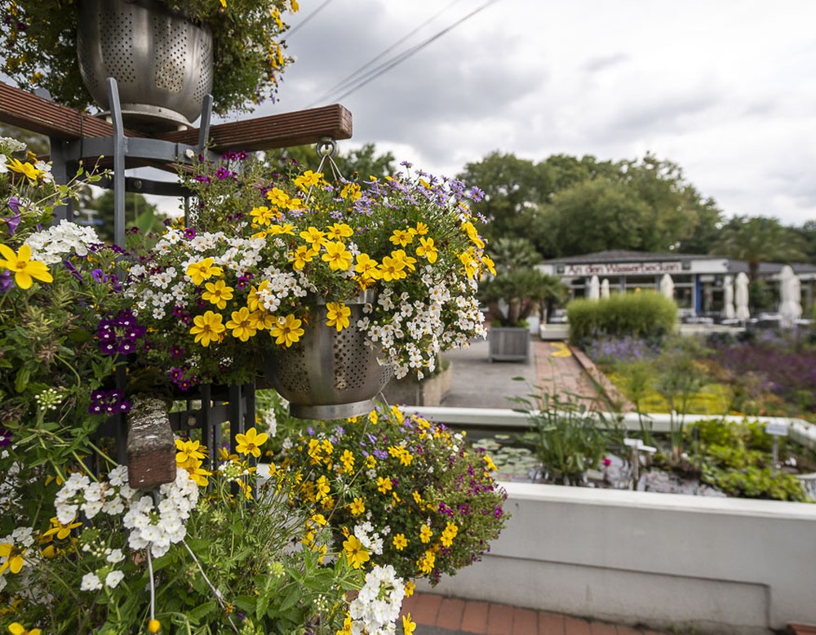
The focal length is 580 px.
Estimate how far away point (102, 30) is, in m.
1.210
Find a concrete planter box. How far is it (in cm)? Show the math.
Location: (420, 389)
Endpoints: (385, 397), (452, 382)
Size in pixels = sqrt((452 - 385)^2 + (397 - 382)^2) = 69 px
True size: about 53.2 cm
Depth = focal length * true size / size in pixels = 580 * 53.2 / 69 = 447.2 cm
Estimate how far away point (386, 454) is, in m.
1.524
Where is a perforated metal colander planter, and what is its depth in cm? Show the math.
Location: (330, 369)
Endpoints: (272, 387), (380, 351)
Size in pixels = sqrt((380 - 272)^2 + (387 - 351)^2) = 114 px
True size: about 21.3 cm
Depth = focal length * true size / size in pixels = 580 * 21.3 / 114 = 108.4 cm
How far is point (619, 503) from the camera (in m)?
1.939
